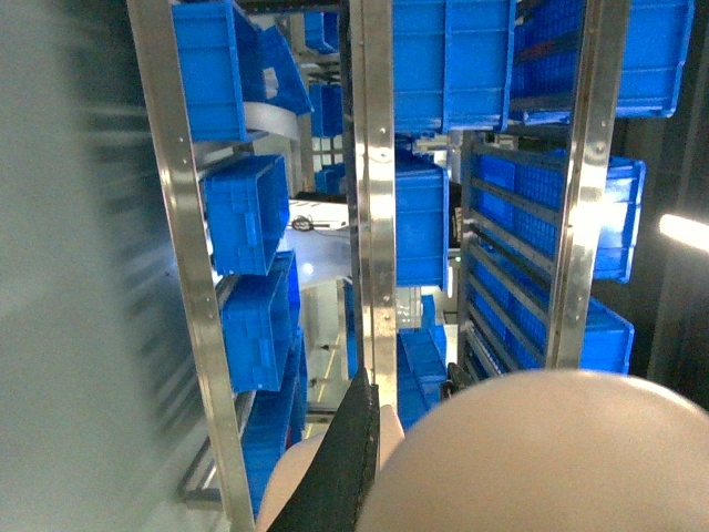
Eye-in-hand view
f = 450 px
### Does the surface at (360, 443) fall at a range of less than 4 inches from the camera?
yes

### What distance is the surface at (384, 180) from the camera at?
approx. 40.0 inches

### How far away does the surface at (573, 244) sit from the point where this was shot?
approx. 45.4 inches

### Tell me the distance between the camera and the surface at (672, 58).
approx. 41.7 inches

### The surface at (422, 62) — depth?
approx. 39.7 inches

### I'd like the distance from the camera to the surface at (449, 430).
approx. 2.9 inches

### What's the camera's distance to the surface at (612, 93)?
approx. 39.6 inches

